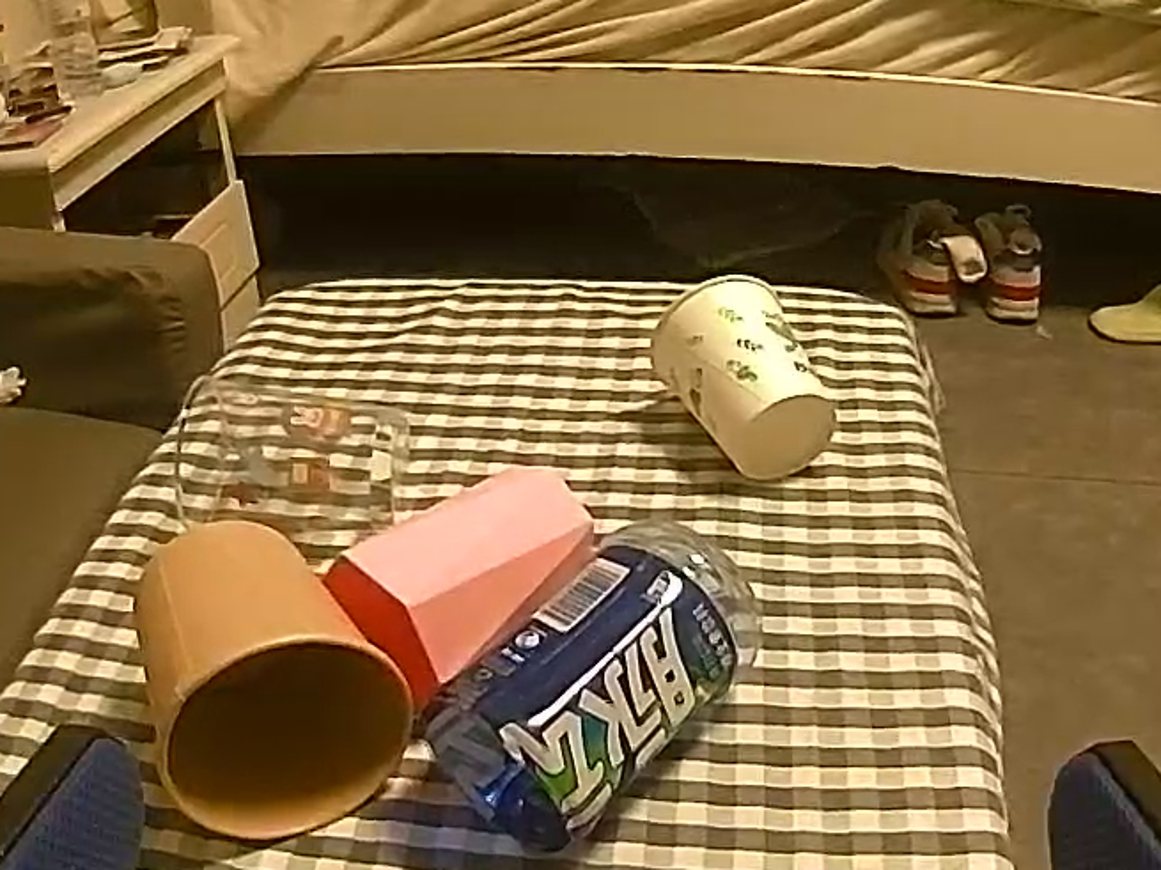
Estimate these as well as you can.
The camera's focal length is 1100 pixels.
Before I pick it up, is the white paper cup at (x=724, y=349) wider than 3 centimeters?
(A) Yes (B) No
A
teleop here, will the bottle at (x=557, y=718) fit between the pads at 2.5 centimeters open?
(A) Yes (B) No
B
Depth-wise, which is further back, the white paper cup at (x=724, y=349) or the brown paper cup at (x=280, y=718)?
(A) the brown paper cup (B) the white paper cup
B
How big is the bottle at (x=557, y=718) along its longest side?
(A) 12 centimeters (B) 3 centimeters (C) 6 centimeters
A
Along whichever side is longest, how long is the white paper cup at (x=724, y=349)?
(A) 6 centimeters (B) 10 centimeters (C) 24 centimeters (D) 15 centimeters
B
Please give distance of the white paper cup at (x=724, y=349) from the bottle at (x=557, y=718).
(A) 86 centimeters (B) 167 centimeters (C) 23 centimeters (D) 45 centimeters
C
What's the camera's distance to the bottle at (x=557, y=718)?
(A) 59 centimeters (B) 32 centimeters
B
